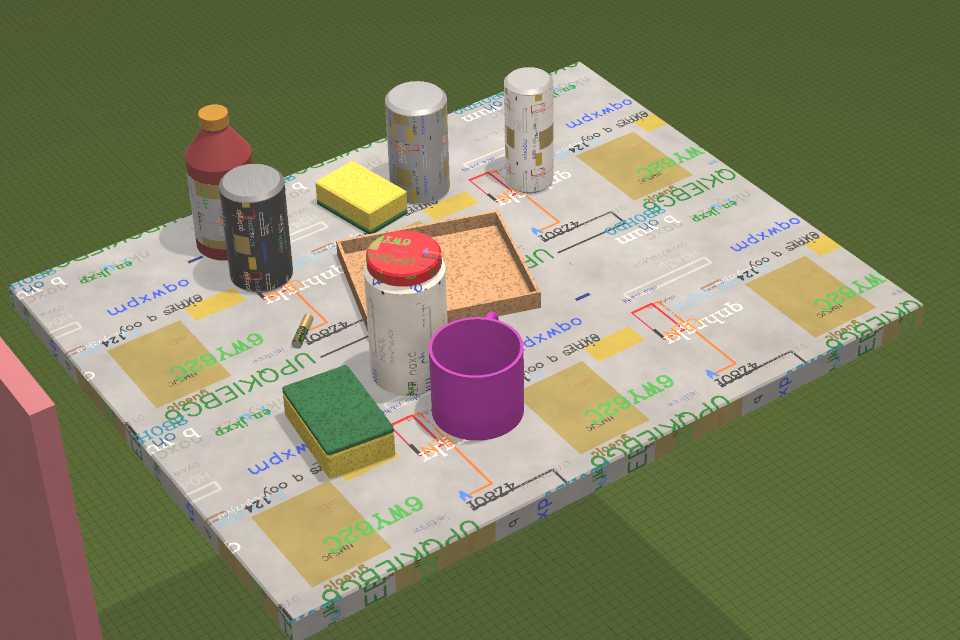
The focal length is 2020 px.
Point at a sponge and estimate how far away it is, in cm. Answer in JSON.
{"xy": [361, 197], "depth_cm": 216.8}
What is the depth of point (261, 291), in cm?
208.6
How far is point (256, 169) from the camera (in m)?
2.053
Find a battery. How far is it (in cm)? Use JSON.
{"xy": [302, 331], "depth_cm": 202.5}
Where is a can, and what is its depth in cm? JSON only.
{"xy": [418, 141], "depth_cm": 215.2}
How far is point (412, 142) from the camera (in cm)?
215.3
